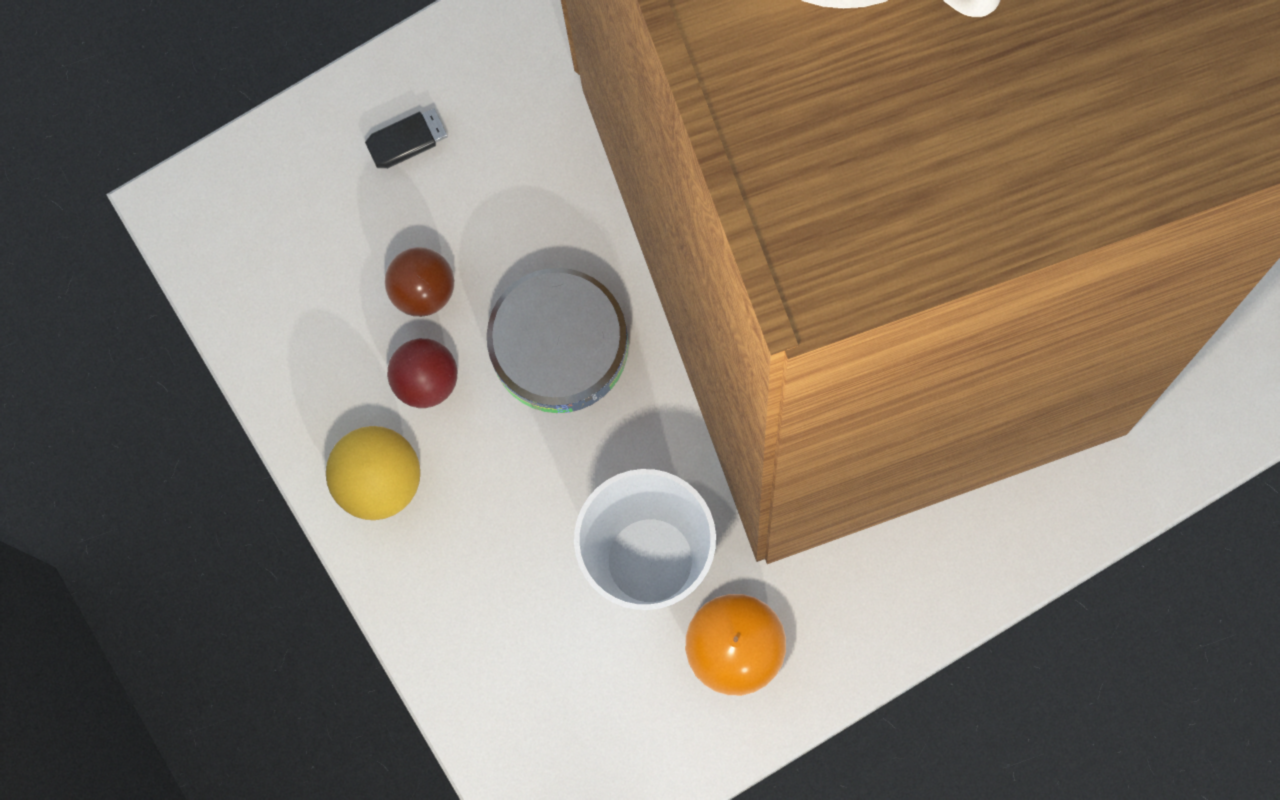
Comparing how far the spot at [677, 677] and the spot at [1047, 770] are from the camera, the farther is the spot at [1047, 770].
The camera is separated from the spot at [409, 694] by 5.1 feet.
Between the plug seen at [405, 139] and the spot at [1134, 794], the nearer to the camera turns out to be the plug seen at [405, 139].
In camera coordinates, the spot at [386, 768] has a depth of 7.8 feet.
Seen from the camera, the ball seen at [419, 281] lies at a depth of 5.1 feet.
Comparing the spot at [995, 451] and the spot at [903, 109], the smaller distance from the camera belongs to the spot at [903, 109].
